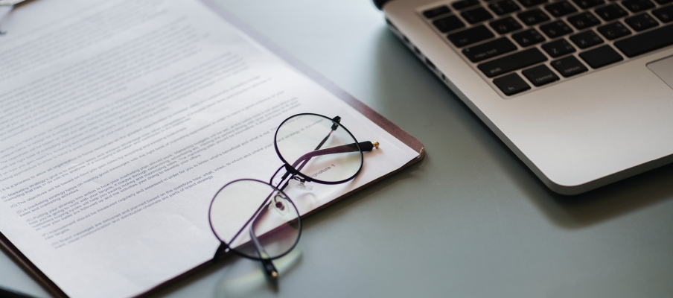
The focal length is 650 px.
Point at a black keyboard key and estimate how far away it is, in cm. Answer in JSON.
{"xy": [512, 62], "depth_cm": 44.4}
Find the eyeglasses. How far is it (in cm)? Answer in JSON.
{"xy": [268, 203], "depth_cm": 37.8}
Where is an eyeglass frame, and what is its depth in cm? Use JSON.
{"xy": [281, 190], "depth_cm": 38.3}
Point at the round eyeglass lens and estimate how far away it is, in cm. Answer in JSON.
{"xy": [254, 219], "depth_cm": 37.2}
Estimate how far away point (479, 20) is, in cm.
48.3
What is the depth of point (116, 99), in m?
0.459
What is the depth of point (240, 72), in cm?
47.4
